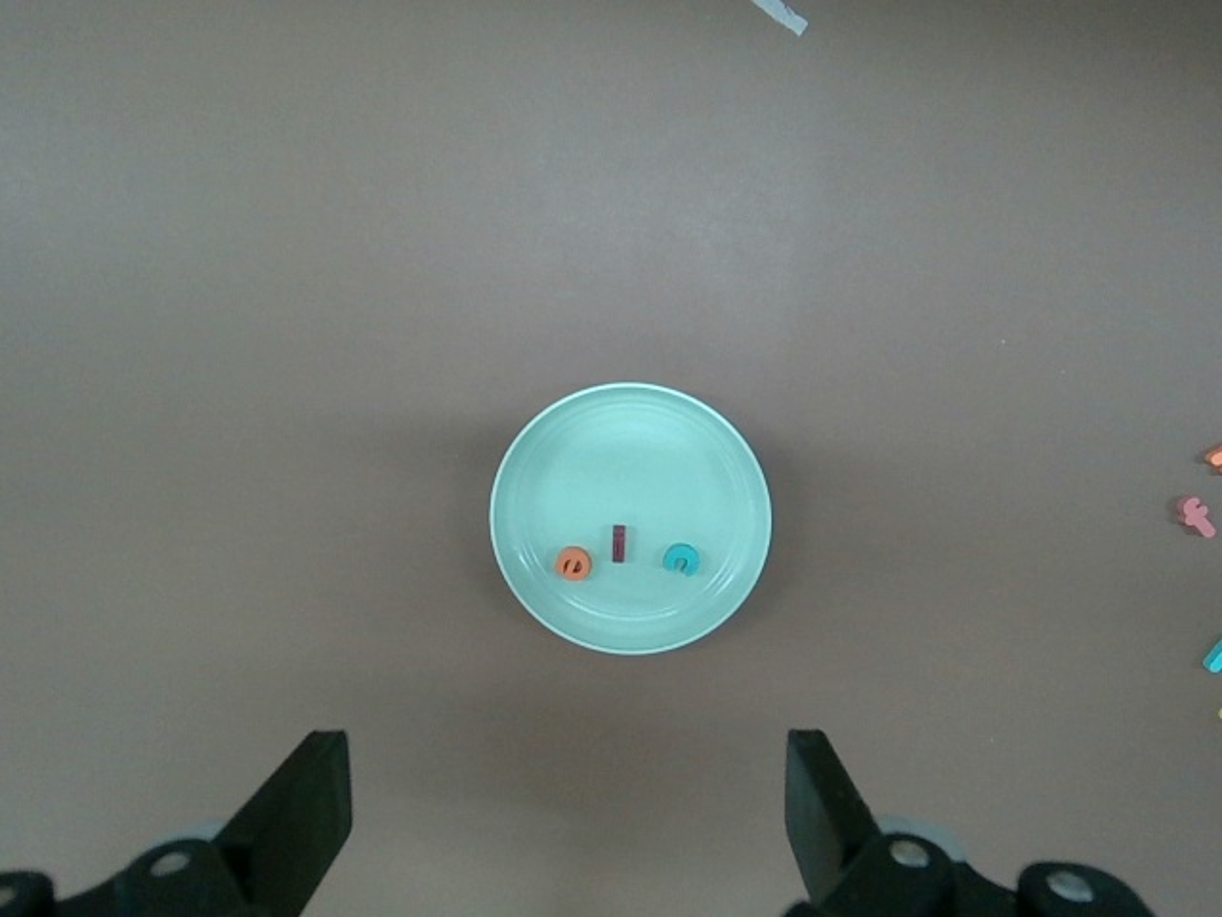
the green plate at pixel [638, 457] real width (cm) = 20
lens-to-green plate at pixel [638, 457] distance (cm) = 53
